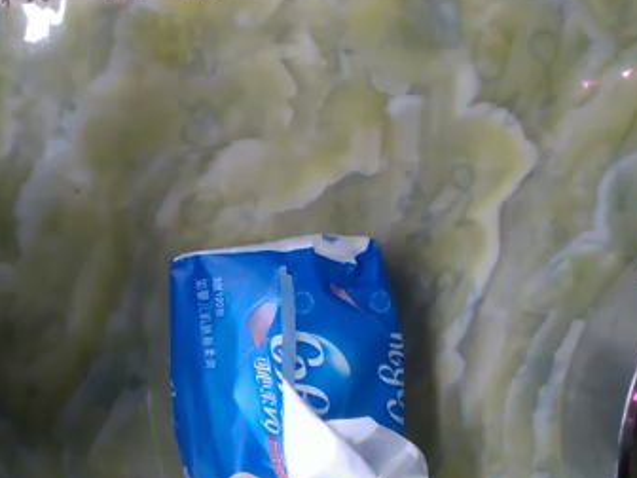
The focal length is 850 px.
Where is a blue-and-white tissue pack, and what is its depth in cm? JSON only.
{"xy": [285, 327], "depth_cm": 37.8}
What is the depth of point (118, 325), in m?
0.422
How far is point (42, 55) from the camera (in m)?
0.421
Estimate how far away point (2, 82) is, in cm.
42.0
